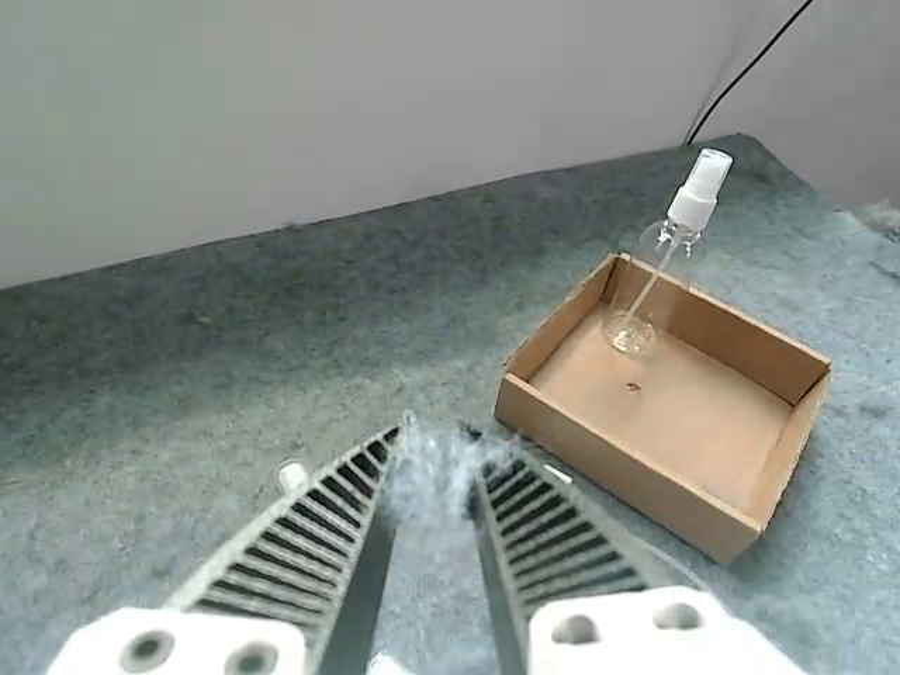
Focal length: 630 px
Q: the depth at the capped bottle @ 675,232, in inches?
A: Roughly 14.7 inches.
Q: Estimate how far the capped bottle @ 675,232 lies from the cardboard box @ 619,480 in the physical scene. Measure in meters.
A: Roughly 0.147 meters.
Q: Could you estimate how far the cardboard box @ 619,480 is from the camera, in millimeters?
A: Roughly 348 millimeters.
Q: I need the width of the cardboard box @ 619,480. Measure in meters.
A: Roughly 0.159 meters.
